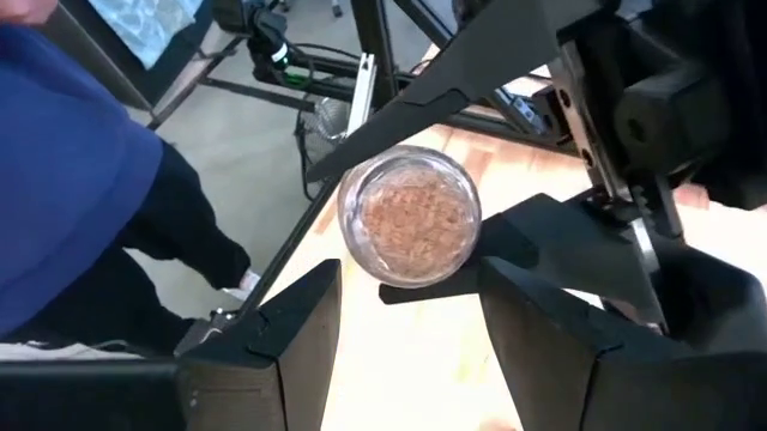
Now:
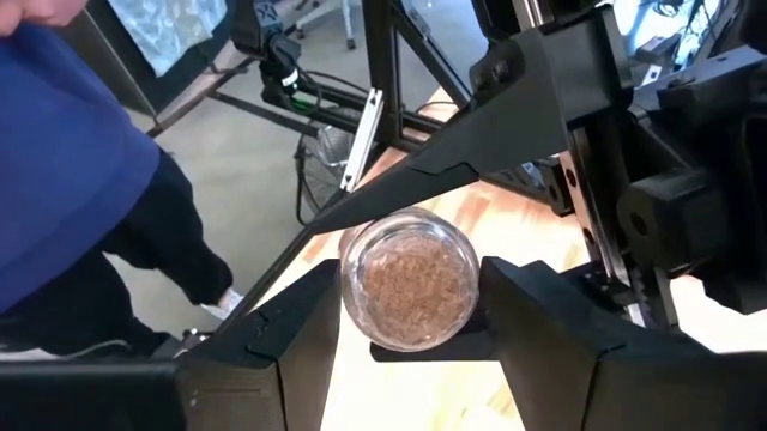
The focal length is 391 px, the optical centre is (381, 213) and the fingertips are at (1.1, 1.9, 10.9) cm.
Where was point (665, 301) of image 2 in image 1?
[669, 211]
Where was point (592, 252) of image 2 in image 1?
[593, 175]
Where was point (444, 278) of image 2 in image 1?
[443, 208]
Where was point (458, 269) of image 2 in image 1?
[457, 198]
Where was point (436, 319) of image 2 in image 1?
[439, 249]
